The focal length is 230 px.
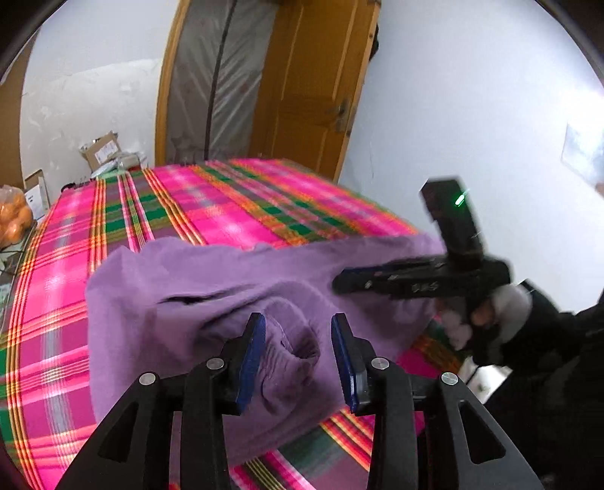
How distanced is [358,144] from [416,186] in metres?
0.408

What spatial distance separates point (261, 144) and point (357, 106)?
0.932 m

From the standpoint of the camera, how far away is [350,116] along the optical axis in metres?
0.971

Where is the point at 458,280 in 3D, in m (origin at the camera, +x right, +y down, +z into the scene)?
(0.125, 0.016, 0.157)

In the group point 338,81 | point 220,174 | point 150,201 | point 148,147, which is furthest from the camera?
point 148,147

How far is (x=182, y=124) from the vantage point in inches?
52.63

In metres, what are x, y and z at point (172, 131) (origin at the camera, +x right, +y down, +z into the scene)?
(-0.914, -0.919, 1.317)

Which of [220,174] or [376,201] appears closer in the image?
[220,174]

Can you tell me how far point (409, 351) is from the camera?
0.214m

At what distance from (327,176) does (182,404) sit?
4.124ft

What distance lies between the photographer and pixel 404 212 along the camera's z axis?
1.093 meters

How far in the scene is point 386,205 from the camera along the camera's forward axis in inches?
45.68

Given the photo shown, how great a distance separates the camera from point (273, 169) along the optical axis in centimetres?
64.9

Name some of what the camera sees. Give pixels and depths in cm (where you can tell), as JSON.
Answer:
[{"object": "open wooden door", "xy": [313, 87], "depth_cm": 107.7}, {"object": "purple garment", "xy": [211, 286]}]

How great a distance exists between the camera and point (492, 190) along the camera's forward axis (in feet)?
2.323

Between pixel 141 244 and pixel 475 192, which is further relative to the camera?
pixel 475 192

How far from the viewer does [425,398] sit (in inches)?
2.57

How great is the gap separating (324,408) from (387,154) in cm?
120.0
